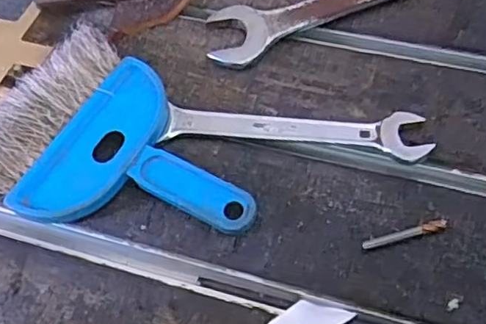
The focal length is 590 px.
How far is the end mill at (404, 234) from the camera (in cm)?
32.9
